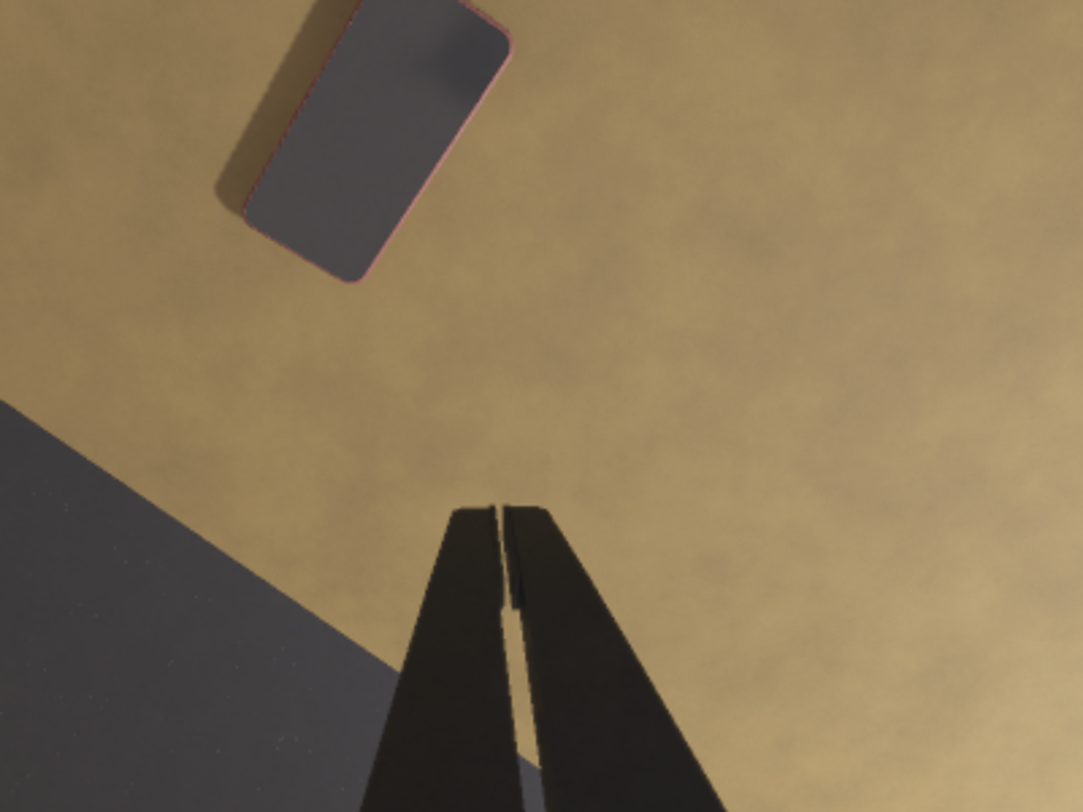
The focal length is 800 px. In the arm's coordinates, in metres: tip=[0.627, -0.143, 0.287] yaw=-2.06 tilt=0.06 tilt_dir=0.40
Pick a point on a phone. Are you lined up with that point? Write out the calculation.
Phone: at (377, 120)
Going straight down, the gripper lands at: (474, 146)
Error right in the picture ≈ -0.045 m
Error up in the picture ≈ 0.014 m
Picture right, in the arm's axes = (cos(yaw), sin(yaw)) = (cos(-2.06), sin(-2.06)) = (-0.470, -0.883)
Picture up, in the arm's axes = (-sin(yaw), cos(yaw)) = (0.883, -0.470)
Move = error right × picture right + error up × picture up = -0.045 × (-0.470, -0.883) + 0.014 × (0.883, -0.470) = (0.034, 0.033) m
Target = tip + move = (0.627, -0.143) + (0.034, 0.033) = (0.661, -0.110) m
Distance to move = √(0.034² + 0.033²) = 0.047 m
Lined up (within 0.02 m)? 0.047 ≥ 0.02, so no
